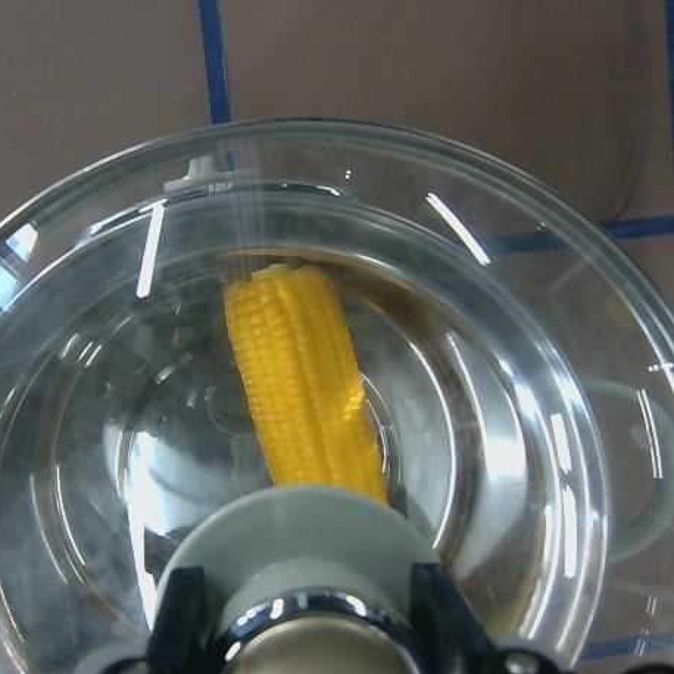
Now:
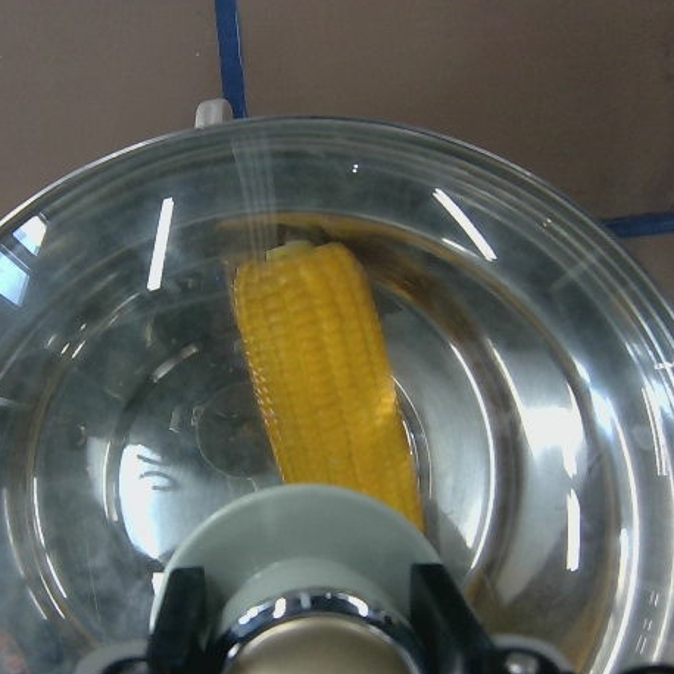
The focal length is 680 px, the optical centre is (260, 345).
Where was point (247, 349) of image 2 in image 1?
[237, 356]
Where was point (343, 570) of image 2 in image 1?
moved
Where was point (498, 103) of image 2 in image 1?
[459, 126]
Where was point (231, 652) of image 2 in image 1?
moved
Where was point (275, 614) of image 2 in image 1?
moved
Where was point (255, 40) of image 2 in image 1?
[240, 74]
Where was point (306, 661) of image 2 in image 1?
moved
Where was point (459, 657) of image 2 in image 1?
on the gripper
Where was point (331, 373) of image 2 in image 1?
[306, 376]
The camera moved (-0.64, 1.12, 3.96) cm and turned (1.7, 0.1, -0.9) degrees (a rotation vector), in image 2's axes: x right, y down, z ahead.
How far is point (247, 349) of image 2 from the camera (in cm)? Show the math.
Match in image 1: (237, 356)
Lens distortion: small
Corrected for the turn = (237, 356) rotated by (-1.7, -0.1, 0.9) degrees = (235, 376)
Disparity in y = 376 - 349 = 27 px
Pixels from centre = 376 - 345 = 31 px
Depth = (focal length × move down - pixels from centre × move ahead) / disparity = (680 × 1.12 - 31 × 3.96) / 27 = (761.6 - 122.76) / 27 = 638.84 / 27 = 23.7 cm
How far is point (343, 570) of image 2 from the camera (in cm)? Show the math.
Match in image 1: it moved, so can't triangulate
Estimated depth ≈ 14.3 cm
